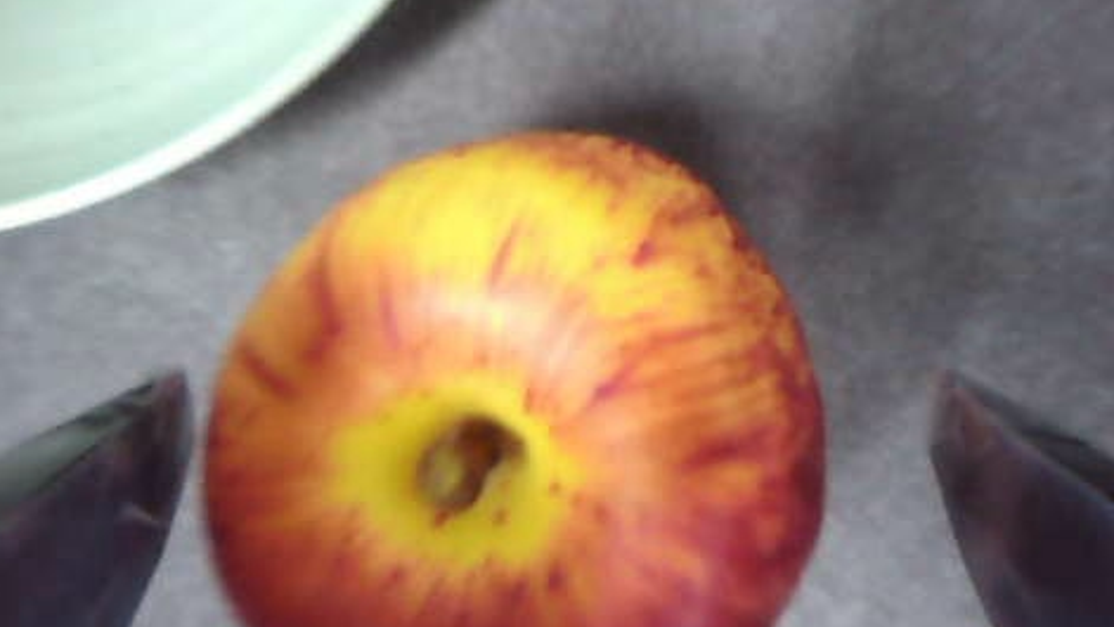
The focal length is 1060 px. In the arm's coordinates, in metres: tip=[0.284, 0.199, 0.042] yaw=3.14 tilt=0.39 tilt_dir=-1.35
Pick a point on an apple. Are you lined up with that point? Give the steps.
Apple: pixel (514, 436)
Where the gripper would land: (566, 401)
Offset right in the picture ≈ -0.004 m
Offset up in the picture ≈ 0.000 m
Picture right, in the arm's axes = (cos(yaw), sin(yaw)) = (cos(3.14), sin(3.14)) = (-1.000, 0.002)
Picture up, in the arm's axes = (-sin(yaw), cos(yaw)) = (-0.002, -1.000)
Move = offset right × picture right + offset up × picture up = -0.004 × (-1.000, 0.002) + 0.000 × (-0.002, -1.000) = (0.004, 0.000) m
Target = tip + move = (0.284, 0.199) + (0.004, 0.000) = (0.288, 0.199) m
Length of the move = √(0.004² + 0.000²) = 0.004 m
Lined up (within 0.02 m)? 0.004 < 0.02, so yes
